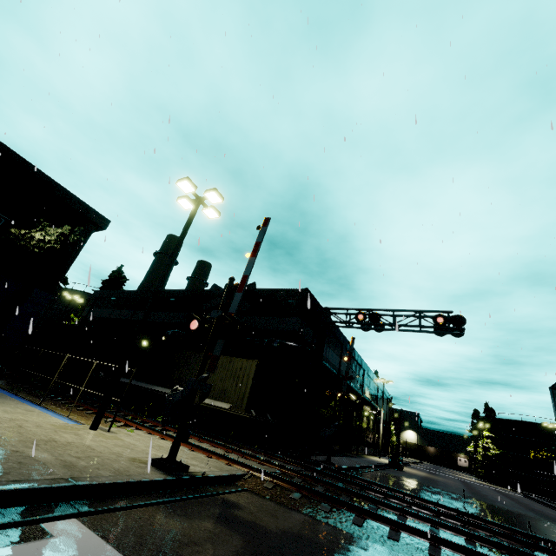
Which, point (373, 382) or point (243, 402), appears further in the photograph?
point (373, 382)

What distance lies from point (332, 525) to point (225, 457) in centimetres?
387

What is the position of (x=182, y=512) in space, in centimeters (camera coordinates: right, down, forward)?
(-174, 426, 504)

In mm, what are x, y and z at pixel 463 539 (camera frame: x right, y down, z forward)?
(4894, 6912, 7336)

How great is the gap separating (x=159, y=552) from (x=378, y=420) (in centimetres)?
5039

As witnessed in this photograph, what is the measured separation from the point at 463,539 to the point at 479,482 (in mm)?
59441

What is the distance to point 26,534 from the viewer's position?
10.9 ft

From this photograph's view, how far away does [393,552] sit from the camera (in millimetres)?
5750

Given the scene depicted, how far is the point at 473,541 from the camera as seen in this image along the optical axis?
278 inches

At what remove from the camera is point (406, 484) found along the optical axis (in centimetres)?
1825

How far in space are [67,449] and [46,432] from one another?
5.45 ft

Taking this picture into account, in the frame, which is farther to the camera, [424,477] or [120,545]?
[424,477]

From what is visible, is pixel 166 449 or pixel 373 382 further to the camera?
pixel 373 382

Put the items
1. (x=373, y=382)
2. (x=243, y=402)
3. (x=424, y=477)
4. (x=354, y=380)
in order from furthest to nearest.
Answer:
(x=373, y=382)
(x=354, y=380)
(x=424, y=477)
(x=243, y=402)

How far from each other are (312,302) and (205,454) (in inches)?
570

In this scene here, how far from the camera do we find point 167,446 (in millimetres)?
9109

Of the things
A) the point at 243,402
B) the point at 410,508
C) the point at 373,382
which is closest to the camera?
the point at 410,508

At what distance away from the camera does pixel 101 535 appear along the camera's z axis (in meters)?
3.69

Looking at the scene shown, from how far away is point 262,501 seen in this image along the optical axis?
6.89 meters

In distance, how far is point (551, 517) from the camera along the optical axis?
68.1 feet

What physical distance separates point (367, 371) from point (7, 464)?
3921 centimetres

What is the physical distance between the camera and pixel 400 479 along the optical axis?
20703mm

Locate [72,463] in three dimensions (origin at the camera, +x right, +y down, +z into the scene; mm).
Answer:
(-3906, 3526, 5285)
